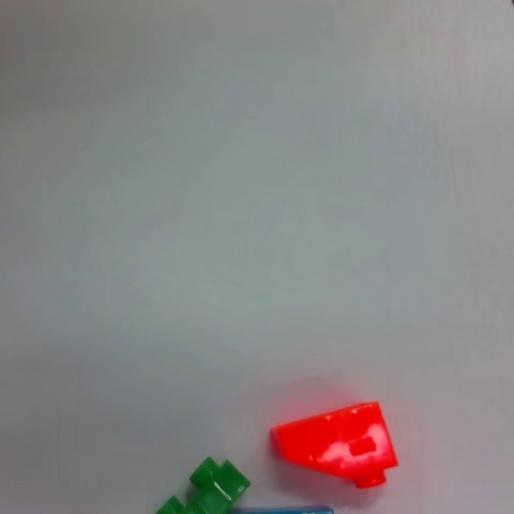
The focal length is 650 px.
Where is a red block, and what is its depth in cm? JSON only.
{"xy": [345, 443], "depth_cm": 19.0}
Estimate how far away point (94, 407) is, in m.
0.208
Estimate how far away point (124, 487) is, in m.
0.202
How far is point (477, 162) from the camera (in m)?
0.223
